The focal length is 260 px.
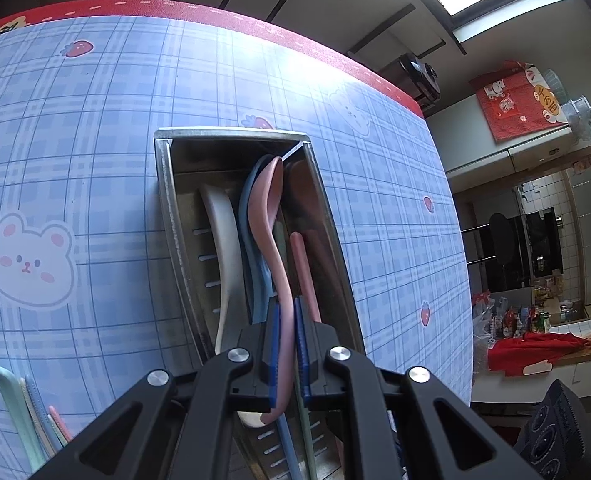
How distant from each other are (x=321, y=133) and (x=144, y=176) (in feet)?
0.548

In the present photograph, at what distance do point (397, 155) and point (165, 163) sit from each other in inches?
11.77

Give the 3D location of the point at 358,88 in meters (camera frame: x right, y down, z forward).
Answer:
(0.089, -0.209, 0.304)

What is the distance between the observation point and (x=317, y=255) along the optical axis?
0.163 metres

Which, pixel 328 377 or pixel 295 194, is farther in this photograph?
pixel 295 194

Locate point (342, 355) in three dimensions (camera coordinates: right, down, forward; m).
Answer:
(0.015, 0.037, 0.076)

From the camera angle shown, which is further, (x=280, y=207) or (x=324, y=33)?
(x=324, y=33)

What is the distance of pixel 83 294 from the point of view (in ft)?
0.329

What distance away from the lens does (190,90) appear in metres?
0.161

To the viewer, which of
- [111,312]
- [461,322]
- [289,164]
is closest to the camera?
[111,312]

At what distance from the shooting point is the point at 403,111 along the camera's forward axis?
0.377 meters

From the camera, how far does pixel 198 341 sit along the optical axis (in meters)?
0.097

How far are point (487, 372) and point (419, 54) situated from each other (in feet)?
8.295

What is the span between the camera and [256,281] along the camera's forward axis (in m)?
0.138

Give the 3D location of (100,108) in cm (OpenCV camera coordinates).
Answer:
(-13.0, -8.9, 11.8)

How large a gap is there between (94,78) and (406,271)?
0.346 meters

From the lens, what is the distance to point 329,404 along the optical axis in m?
0.065

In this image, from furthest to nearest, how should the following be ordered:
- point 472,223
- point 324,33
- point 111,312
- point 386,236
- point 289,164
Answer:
point 472,223, point 324,33, point 386,236, point 289,164, point 111,312

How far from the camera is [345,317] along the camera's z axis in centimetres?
15.2

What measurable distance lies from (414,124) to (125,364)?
50.1cm

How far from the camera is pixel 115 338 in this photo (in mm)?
106

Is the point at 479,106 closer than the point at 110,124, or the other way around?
the point at 110,124

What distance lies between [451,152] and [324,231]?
1.689 metres
